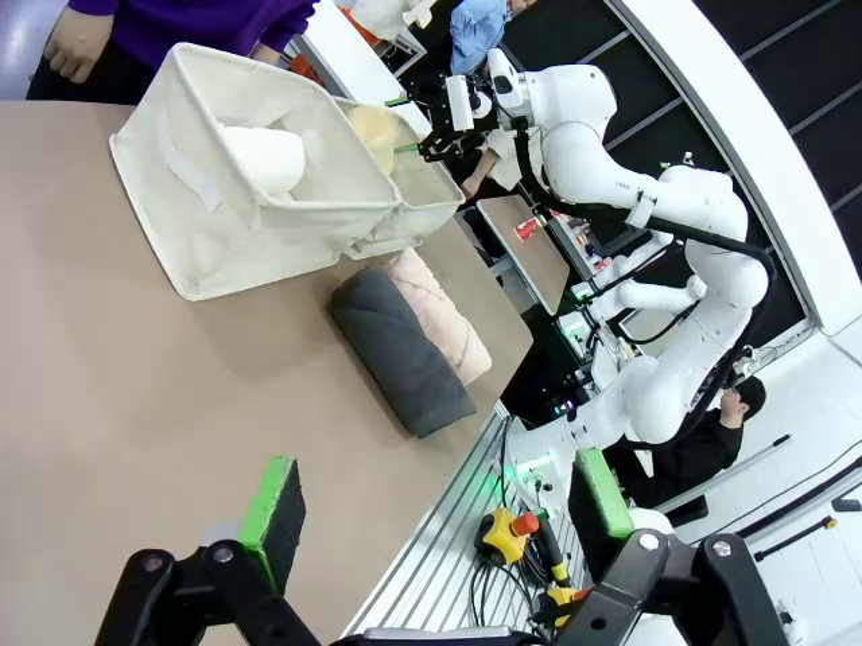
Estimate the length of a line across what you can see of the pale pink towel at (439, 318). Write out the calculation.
True span ≈ 20.8 cm
Endpoints: (394, 258), (481, 373)
Span in the image = √((481 − 394)² + (373 − 258)²) = 144 px
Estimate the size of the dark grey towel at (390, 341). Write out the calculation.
True span ≈ 20.4 cm
Endpoints: (349, 279), (446, 424)
Span in the image = √((446 − 349)² + (424 − 279)²) = 174 px
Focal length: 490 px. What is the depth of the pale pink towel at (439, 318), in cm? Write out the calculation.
Depth = focal length × true span ÷ span in the image = 490 × 20.8 ÷ 144 = 70.8 cm
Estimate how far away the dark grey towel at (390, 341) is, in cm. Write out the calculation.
Depth = focal length × true span ÷ span in the image = 490 × 20.4 ÷ 174 = 57.4 cm
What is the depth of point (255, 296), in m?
0.499
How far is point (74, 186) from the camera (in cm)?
35.8
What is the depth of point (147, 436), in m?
0.319
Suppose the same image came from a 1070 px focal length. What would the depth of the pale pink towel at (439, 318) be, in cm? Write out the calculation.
Depth = focal length × true span ÷ span in the image = 1070 × 20.8 ÷ 144 = 154.6 cm
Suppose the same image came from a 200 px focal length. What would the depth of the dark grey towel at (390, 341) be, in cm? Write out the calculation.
Depth = focal length × true span ÷ span in the image = 200 × 20.4 ÷ 174 = 23.4 cm
